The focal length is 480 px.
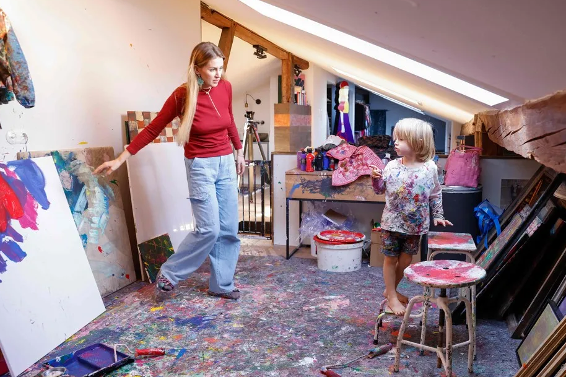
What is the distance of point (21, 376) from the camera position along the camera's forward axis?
6.92 ft

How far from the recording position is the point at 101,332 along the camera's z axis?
2552mm

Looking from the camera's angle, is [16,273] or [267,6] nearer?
[16,273]

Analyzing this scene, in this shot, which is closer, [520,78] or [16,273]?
[520,78]

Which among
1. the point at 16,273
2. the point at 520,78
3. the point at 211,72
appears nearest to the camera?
the point at 520,78

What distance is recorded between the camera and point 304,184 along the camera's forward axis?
3.78 m

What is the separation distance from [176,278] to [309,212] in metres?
1.51

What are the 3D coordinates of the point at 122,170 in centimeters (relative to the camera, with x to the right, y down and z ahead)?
(-116, -13, 346)

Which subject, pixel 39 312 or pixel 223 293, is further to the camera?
pixel 223 293

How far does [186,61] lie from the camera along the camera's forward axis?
430cm

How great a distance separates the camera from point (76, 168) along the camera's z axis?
2.97m

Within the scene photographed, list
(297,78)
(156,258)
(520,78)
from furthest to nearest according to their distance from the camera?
1. (297,78)
2. (156,258)
3. (520,78)

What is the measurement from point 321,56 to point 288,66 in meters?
2.12

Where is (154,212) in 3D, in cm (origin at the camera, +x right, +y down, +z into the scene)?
(-94, 17, 351)

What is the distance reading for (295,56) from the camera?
6861 millimetres

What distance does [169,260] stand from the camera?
2989mm

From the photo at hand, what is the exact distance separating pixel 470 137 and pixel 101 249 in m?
3.03

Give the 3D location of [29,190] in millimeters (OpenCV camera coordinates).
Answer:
(-1296, 13, 2464)

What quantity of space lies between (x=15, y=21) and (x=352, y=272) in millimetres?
2676

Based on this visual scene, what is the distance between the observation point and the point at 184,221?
12.6 feet

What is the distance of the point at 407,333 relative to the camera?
2.48m

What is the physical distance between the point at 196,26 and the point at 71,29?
1604 mm

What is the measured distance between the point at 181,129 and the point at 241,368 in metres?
1.37
